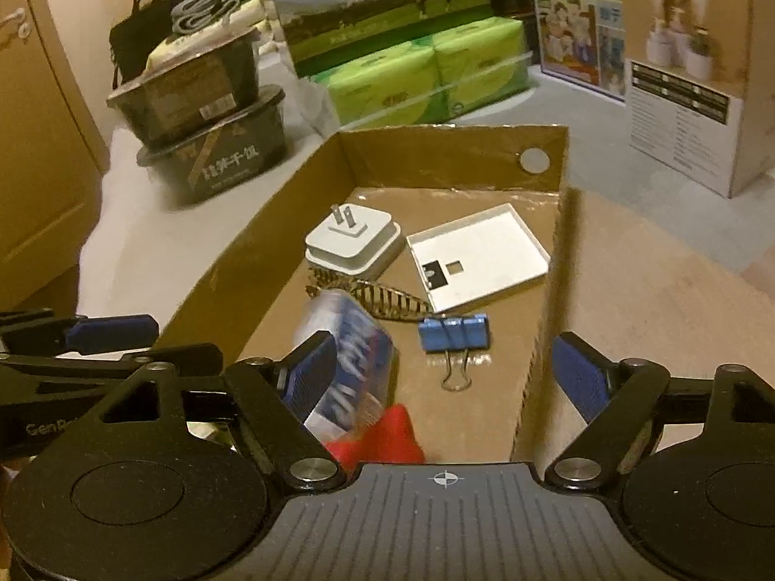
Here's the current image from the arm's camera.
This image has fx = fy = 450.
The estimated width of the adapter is 6.9 cm.
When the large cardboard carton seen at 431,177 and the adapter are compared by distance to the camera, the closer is the adapter.
